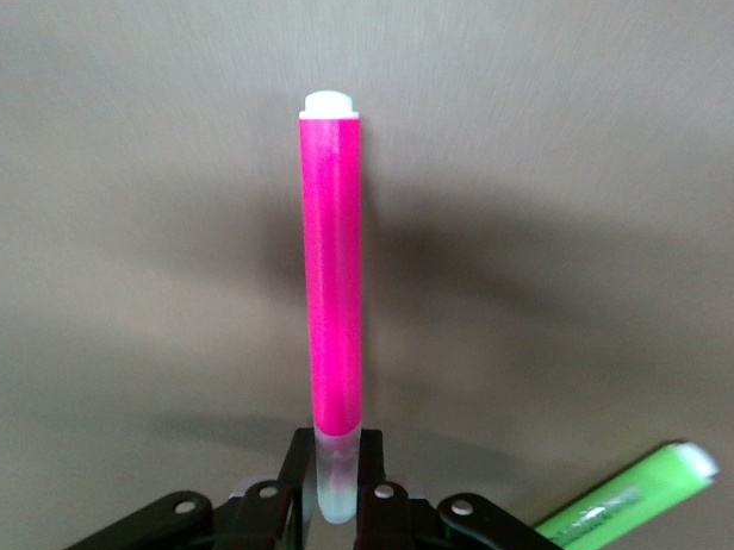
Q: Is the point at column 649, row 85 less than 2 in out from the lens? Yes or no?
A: no
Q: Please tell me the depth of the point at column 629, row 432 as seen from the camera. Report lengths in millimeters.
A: about 160 mm
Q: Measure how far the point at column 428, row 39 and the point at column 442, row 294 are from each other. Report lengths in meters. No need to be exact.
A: about 0.07 m
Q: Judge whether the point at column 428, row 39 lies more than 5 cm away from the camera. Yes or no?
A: yes
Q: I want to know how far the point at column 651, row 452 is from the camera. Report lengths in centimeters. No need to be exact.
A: about 16 cm
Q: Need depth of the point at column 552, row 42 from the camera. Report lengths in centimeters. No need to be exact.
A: about 12 cm
